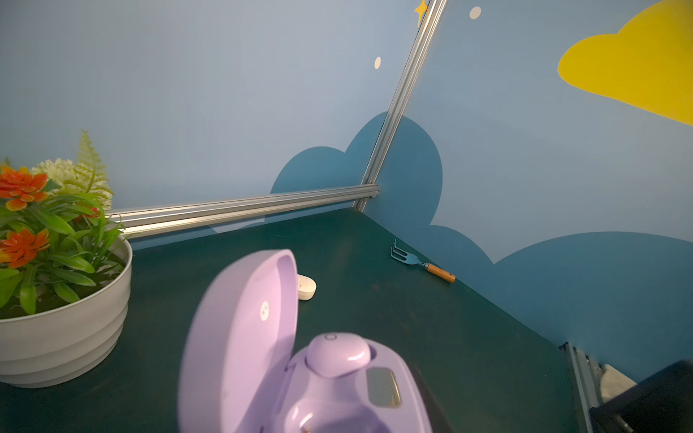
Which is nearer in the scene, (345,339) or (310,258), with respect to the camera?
(345,339)

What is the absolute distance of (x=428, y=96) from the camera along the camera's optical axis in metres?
0.708

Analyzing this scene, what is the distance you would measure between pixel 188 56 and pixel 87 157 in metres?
0.210

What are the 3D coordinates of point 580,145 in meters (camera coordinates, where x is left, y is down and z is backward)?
(-0.546, -0.207, -0.556)

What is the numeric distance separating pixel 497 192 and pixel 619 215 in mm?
240

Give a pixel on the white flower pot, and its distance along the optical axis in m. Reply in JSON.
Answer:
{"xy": [63, 329], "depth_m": 0.200}

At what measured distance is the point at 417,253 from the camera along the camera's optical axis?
0.761 meters

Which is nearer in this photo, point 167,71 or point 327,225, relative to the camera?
point 167,71

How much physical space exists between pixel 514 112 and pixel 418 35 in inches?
12.75

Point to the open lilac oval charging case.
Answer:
(240, 337)

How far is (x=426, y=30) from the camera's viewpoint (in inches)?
25.95

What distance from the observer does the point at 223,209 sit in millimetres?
438

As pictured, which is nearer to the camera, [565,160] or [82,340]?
[82,340]

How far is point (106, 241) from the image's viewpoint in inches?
8.64

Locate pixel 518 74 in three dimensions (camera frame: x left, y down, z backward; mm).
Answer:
(-430, -377, -588)

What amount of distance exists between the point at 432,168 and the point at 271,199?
1.653ft

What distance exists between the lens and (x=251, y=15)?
14.31 inches

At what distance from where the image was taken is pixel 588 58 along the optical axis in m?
0.521

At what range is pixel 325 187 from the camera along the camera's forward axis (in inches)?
28.28
